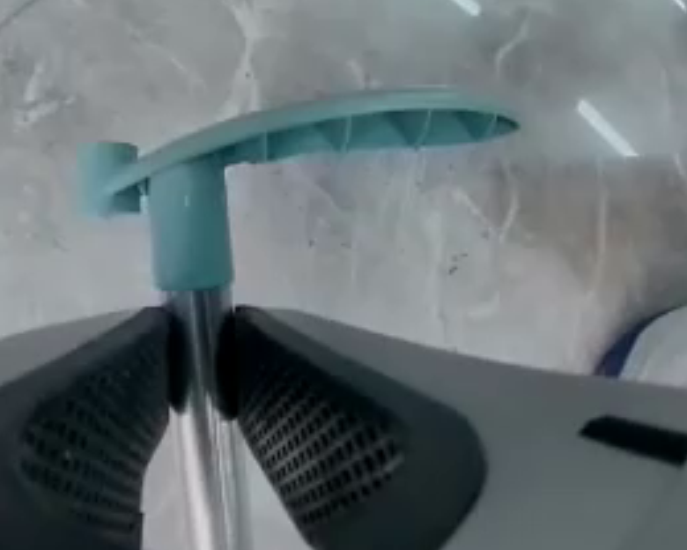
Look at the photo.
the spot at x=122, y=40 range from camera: 154 mm
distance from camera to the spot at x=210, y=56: 168 mm
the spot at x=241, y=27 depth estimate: 172 mm
